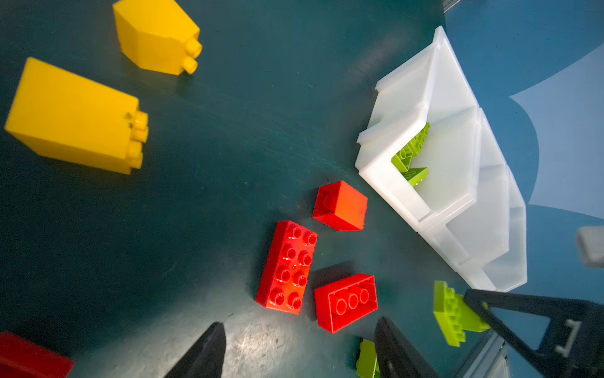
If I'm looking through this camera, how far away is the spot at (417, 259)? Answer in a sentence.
Measured from the camera, the spot at (417, 259) is 0.31 meters away.
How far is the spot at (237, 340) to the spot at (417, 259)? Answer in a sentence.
The real-world distance between the spot at (237, 340) and the spot at (417, 259) is approximately 0.27 meters.
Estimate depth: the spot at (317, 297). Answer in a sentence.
The picture puts the spot at (317, 297) at a depth of 0.19 meters.
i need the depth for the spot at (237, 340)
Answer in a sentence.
From the viewpoint of this photo, the spot at (237, 340) is 0.16 meters away.
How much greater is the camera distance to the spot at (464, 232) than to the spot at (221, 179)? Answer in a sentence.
The spot at (464, 232) is more remote from the camera than the spot at (221, 179) by 0.17 meters.
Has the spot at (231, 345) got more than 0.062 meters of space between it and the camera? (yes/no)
yes
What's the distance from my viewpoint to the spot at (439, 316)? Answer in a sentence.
The distance between the lens and the spot at (439, 316) is 0.20 meters.
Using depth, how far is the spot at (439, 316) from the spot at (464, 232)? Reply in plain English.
Straight-line distance, the spot at (439, 316) to the spot at (464, 232): 0.18 meters.
